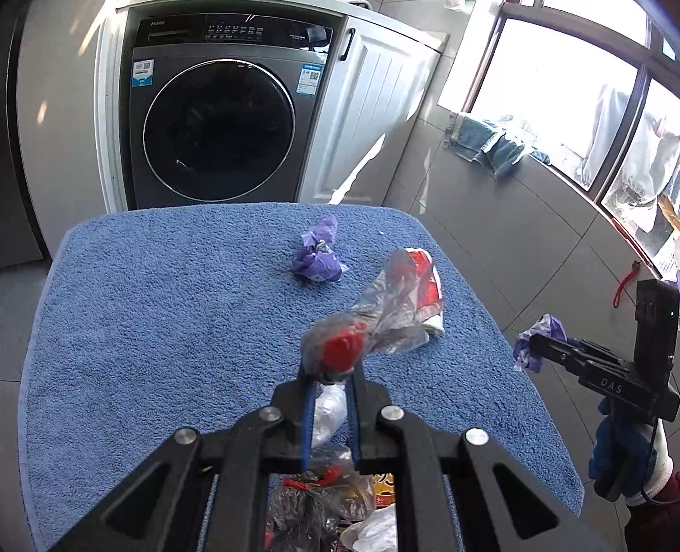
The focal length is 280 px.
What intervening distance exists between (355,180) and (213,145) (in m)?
0.586

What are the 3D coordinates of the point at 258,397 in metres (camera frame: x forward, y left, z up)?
(0.205, 0.066, -0.099)

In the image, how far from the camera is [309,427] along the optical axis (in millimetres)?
79

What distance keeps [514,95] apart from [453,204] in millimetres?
509

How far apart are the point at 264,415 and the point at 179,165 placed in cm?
88.5

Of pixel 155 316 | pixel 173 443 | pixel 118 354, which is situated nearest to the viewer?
pixel 173 443

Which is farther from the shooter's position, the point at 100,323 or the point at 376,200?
the point at 376,200

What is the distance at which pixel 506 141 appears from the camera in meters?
0.635

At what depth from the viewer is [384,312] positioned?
12.5cm

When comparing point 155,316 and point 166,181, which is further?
point 166,181

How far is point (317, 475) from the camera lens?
0.143m

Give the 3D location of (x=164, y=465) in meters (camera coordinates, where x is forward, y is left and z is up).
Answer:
(0.050, 0.047, -0.050)

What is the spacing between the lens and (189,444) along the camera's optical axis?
0.060 meters

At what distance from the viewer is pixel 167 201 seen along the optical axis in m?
0.778

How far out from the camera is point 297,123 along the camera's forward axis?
0.796 m

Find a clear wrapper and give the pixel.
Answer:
[381, 317]

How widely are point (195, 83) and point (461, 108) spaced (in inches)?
37.23

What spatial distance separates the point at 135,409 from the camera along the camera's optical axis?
15.9 centimetres
